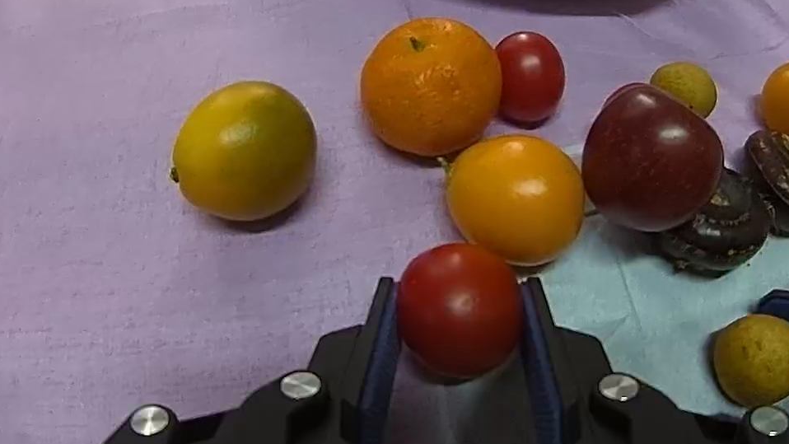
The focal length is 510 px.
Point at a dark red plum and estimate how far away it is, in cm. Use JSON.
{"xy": [651, 156], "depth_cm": 11.5}
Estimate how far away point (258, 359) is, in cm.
11.2
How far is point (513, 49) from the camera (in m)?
0.17
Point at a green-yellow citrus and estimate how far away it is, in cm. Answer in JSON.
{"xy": [244, 151], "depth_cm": 11.9}
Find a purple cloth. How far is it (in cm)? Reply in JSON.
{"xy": [46, 52], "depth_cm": 16.6}
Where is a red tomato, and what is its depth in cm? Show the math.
Position in the image: (459, 309)
Endpoints: (399, 317), (519, 306)
Span in pixels = √((519 - 399)² + (317 - 306)²) = 121 px
Physical span ≈ 2.6 cm
Depth = focal length · physical span / span in pixels = 510 · 2.6 / 121 = 11.0 cm
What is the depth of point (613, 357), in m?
0.13
